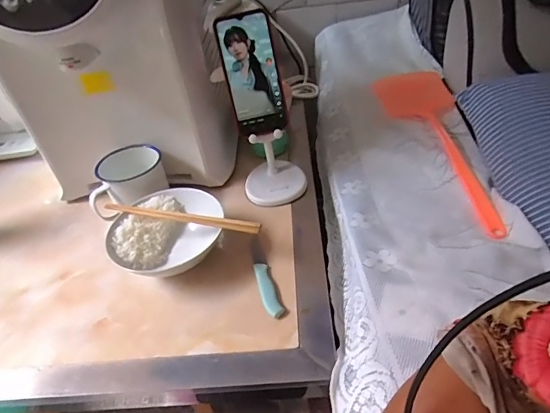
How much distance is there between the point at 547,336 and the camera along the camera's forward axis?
29.2cm

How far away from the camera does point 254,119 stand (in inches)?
23.44

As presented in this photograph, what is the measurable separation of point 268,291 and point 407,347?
177 millimetres

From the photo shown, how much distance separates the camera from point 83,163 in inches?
26.54

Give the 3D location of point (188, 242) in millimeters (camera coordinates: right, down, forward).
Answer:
(-121, 50, 578)

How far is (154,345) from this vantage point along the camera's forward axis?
48.3 centimetres

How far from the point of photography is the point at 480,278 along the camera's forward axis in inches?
17.76

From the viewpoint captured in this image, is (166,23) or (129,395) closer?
(129,395)

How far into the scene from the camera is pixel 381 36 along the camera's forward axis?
948 mm

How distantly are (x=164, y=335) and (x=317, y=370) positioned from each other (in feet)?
0.61

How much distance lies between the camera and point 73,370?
468mm

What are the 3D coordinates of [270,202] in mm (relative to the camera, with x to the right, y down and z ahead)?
(-7, -7, 642)

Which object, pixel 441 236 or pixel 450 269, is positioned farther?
pixel 441 236

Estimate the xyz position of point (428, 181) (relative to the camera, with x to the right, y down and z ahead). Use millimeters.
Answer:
(235, -39, 632)

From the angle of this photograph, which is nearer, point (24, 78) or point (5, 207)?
point (24, 78)

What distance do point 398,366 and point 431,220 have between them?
0.755ft

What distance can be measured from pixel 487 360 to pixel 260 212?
14.99 inches

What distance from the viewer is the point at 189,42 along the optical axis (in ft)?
1.87

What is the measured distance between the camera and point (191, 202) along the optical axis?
23.52 inches

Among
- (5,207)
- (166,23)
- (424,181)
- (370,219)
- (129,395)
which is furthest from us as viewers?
(5,207)

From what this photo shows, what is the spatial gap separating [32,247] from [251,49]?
448 millimetres

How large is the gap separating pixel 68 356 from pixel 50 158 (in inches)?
12.88

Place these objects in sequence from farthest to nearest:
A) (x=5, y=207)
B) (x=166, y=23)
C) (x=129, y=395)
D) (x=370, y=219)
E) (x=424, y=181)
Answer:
1. (x=5, y=207)
2. (x=424, y=181)
3. (x=370, y=219)
4. (x=166, y=23)
5. (x=129, y=395)
